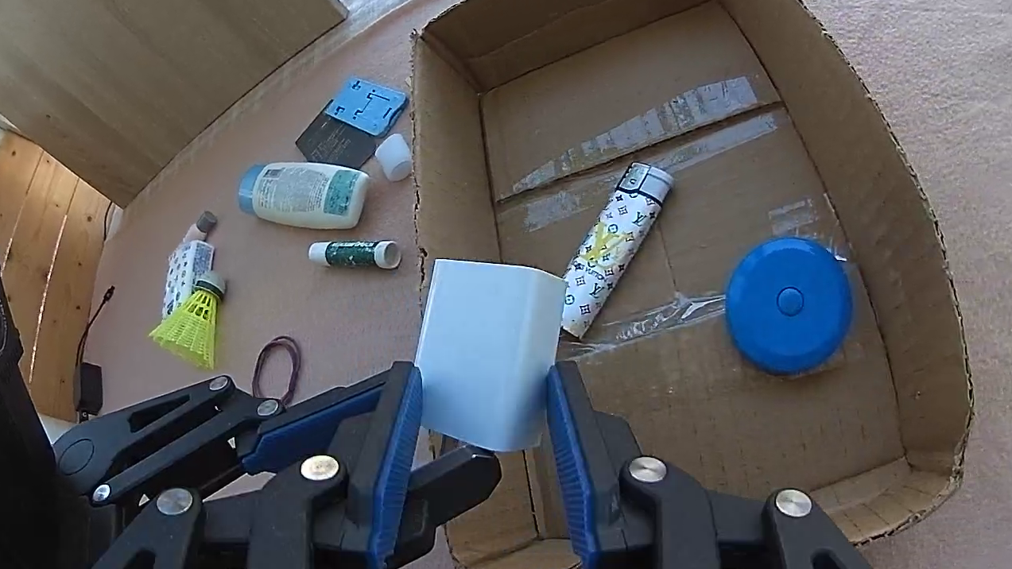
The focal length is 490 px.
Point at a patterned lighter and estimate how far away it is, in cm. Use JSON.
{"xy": [615, 255], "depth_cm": 19.9}
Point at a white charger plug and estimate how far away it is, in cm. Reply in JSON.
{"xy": [486, 350], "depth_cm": 11.8}
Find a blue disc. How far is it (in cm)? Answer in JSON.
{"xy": [789, 307], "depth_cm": 14.8}
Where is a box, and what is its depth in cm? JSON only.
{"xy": [869, 126], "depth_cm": 12.0}
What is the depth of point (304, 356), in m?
0.300
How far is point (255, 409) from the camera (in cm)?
12.9
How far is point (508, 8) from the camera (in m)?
0.235
